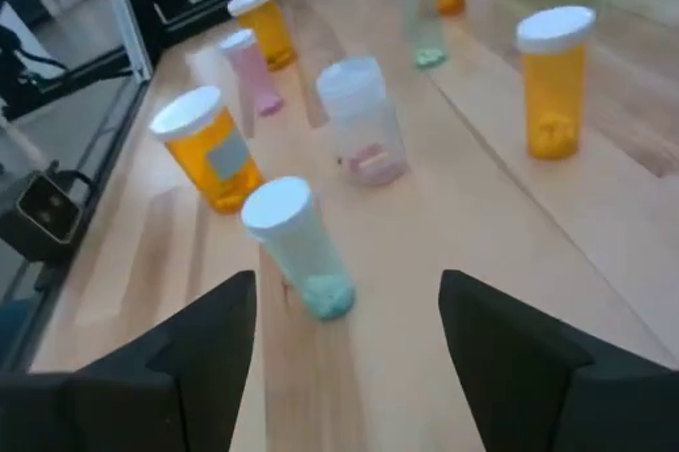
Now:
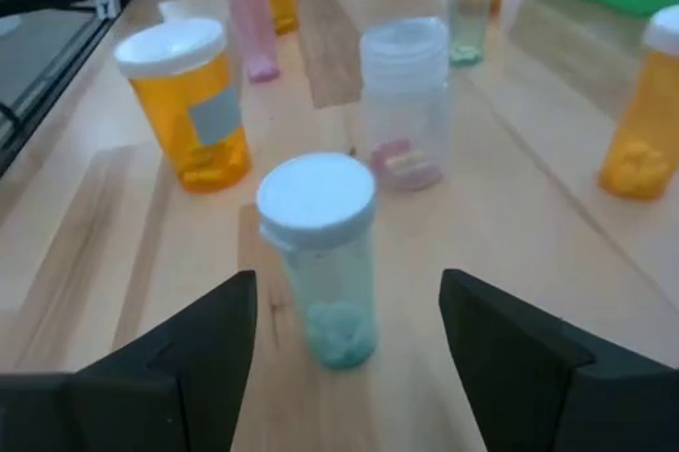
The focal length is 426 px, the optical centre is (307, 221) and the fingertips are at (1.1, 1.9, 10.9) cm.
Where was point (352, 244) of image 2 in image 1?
[303, 231]
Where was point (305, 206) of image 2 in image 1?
[267, 213]
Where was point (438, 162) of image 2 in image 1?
[401, 158]
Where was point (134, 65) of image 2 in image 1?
[164, 133]
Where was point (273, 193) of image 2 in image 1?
[250, 209]
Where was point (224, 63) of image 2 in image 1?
[226, 117]
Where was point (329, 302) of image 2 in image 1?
[316, 276]
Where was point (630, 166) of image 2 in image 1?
[546, 134]
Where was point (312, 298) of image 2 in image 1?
[302, 275]
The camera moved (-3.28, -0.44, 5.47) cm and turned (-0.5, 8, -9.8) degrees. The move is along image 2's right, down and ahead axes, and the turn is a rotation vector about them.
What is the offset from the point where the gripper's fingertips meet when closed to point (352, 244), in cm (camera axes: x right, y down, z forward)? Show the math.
Match in image 1: (303, 231)
Lens distortion: small
With the camera's turn undone = (303, 231) rotated by (0.5, -8, 9.8) degrees = (242, 221)
Parallax in x = 242 − 352 = -110 px
Pixels from centre = 242 − 307 = -65 px
Depth = (focal length × move right − pixels from centre × move ahead) / parallax = (426 × (-3.28) − (-65) × 5.47) / (-110) = (-1397.28 − (-355.55)) / (-110) = -1041.73 / (-110) = 9.5 cm
Right of the camera = (x − centre x) × depth / focal length = (352 − 307) × 9.5 / 426 = 1.0 cm
Down from the camera = (y − centre y) × depth / focal length = (244 − 221) × 9.5 / 426 = 0.5 cm
From the fingertips = (right, down, depth) − fingertips = (1.0, 0.5, 9.5) − (1.1, 1.9, 10.9) = (-0.1, -1.4, -1.4) cm
Between the fingers? maybe
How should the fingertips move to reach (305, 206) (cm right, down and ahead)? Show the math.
Match in image 1: (267, 213)
Lens distortion: small
With the camera's turn undone = (267, 213) rotated by (0.5, -8, 9.8) degrees = (208, 197)
Parallax in x = 208 − 305 = -97 px
Pixels from centre = 208 − 307 = -99 px
Depth = (focal length × move right − pixels from centre × move ahead) / parallax = (426 × (-3.28) − (-99) × 5.47) / (-97) = (-1397.28 − (-541.53)) / (-97) = -855.75 / (-97) = 8.8 cm
Right of the camera = (x − centre x) × depth / focal length = (305 − 307) × 8.8 / 426 = 0.0 cm
Down from the camera = (y − centre y) × depth / focal length = (206 − 221) × 8.8 / 426 = -0.3 cm
From the fingertips = (right, down, depth) − fingertips = (0.0, -0.3, 8.8) − (1.1, 1.9, 10.9) = (-1.1, -2.2, -2.1) cm
Between the fingers? no
